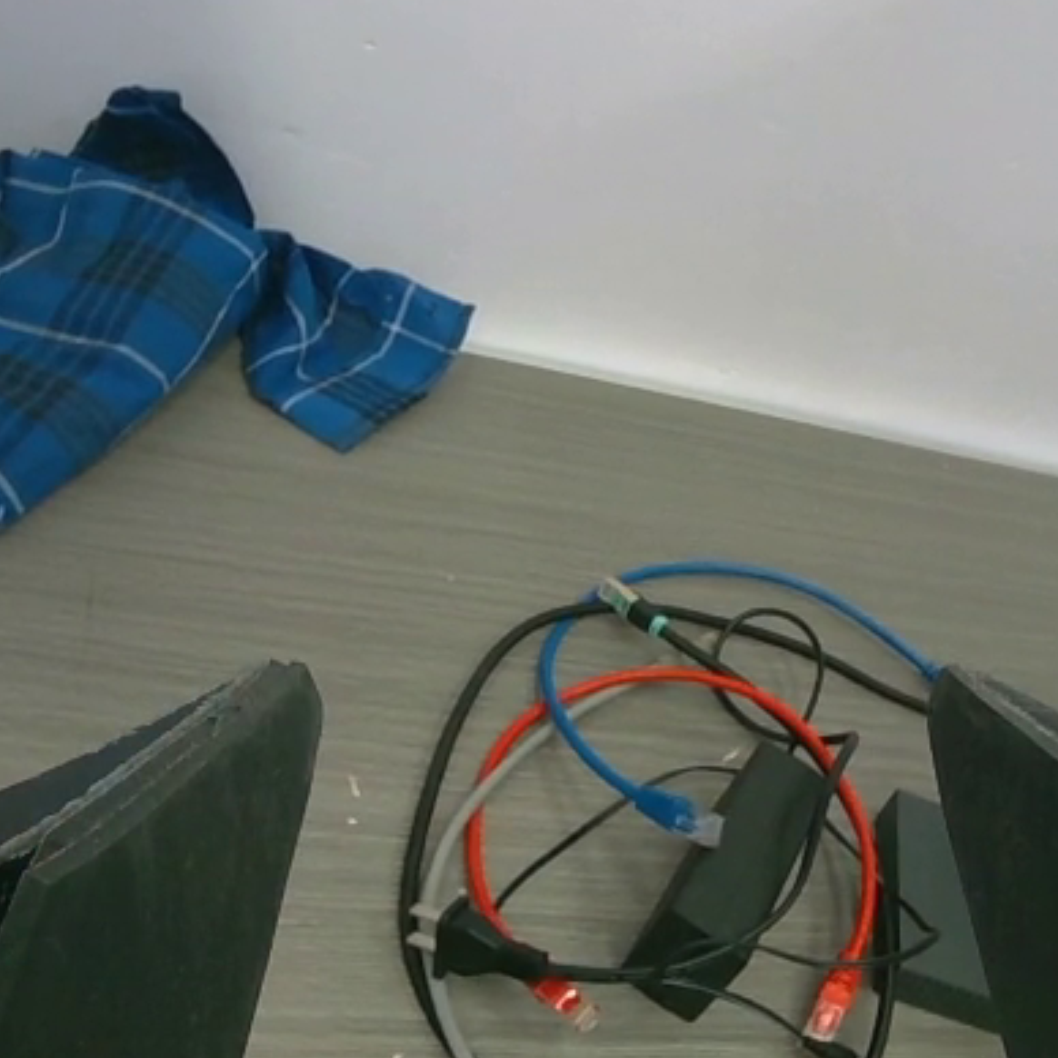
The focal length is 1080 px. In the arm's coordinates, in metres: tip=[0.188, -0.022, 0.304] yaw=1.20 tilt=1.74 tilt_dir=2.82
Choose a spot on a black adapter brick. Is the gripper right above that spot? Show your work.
Black adapter brick: pixel (726, 890)
Going straight down, the gripper lands: below the image
Gap right in the image: about 0.110 m
Gap up in the image: about 0.129 m
Image right, in the arm's axes = (cos(yaw), sin(yaw)) = (cos(1.20), sin(1.20)) = (0.362, 0.932)
Image up, in the arm's axes = (-sin(yaw), cos(yaw)) = (-0.932, 0.362)
Move = gap right * image right + gap up * image up = 0.110 * (0.362, 0.932) + 0.129 * (-0.932, 0.362) = (-0.080, 0.149) m
Target = tip + move = (0.188, -0.022) + (-0.080, 0.149) = (0.108, 0.127) m
Distance to move = sqrt((-0.080)^2 + 0.149^2) = 0.169 m
Lined up (within 0.02 m)? 0.169 >= 0.02, so no
